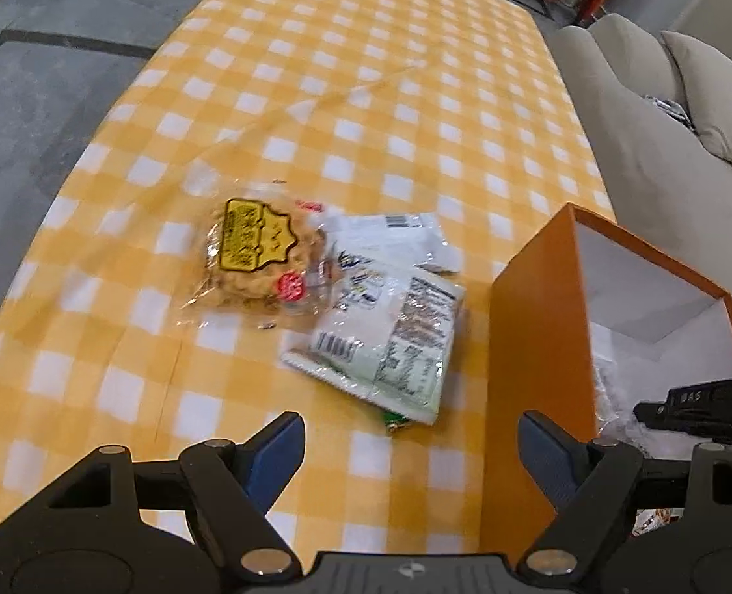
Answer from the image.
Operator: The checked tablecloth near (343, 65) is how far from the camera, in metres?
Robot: approx. 0.52m
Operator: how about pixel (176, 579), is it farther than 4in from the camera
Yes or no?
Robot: no
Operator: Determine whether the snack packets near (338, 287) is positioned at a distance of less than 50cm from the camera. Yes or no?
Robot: yes
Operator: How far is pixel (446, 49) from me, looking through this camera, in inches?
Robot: approx. 25in
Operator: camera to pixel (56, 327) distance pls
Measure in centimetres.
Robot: approx. 27cm
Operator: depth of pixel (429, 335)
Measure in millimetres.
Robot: approx. 314mm
